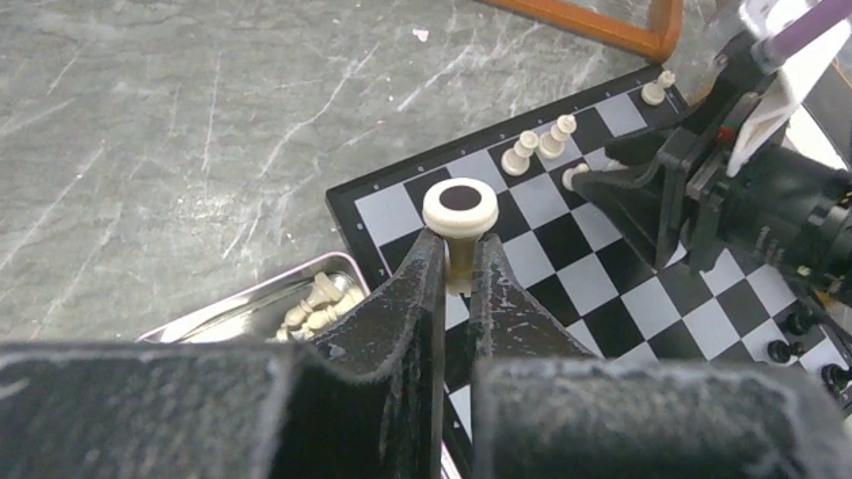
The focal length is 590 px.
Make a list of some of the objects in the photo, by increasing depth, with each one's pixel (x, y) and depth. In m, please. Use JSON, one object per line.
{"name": "metal tray", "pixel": [257, 312], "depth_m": 0.337}
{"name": "black chess piece", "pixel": [801, 320], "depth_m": 0.405}

